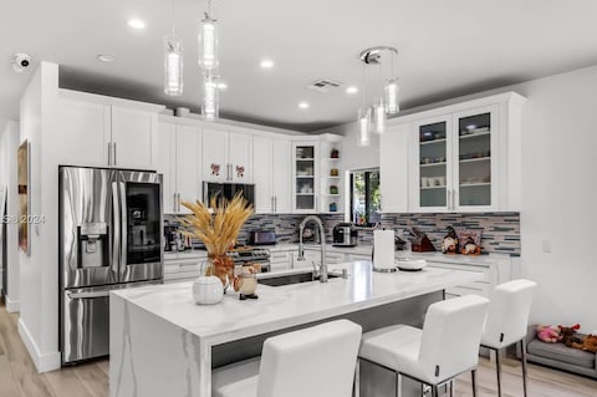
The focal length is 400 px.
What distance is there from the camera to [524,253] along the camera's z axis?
13.7 ft

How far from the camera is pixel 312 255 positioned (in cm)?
558

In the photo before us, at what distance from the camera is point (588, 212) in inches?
149

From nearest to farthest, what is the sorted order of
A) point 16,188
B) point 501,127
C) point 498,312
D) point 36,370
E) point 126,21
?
1. point 498,312
2. point 126,21
3. point 36,370
4. point 501,127
5. point 16,188

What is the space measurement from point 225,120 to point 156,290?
3815 millimetres

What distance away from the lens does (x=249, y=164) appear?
549 cm

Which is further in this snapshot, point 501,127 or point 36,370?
point 501,127

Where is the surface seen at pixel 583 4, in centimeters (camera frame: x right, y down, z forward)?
(184, -125, 273)

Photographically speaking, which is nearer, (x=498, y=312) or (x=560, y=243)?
(x=498, y=312)

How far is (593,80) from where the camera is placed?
12.5ft

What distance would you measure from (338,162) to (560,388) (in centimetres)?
386

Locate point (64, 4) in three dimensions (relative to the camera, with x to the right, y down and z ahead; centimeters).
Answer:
(-150, -124, 257)

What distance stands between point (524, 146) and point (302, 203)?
2.93 m

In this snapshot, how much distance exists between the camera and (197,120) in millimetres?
4943

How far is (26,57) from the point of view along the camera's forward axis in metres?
3.31

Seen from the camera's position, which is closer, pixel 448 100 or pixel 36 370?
pixel 36 370

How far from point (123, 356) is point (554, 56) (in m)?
4.04

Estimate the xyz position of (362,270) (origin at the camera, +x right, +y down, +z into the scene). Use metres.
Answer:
(0.46, 0.53, 2.89)

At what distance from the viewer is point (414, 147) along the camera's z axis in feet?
15.7

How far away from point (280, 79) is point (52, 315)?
308 cm

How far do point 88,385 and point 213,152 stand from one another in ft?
9.75

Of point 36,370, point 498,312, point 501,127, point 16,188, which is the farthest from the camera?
point 16,188

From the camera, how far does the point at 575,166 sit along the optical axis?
3.88 m
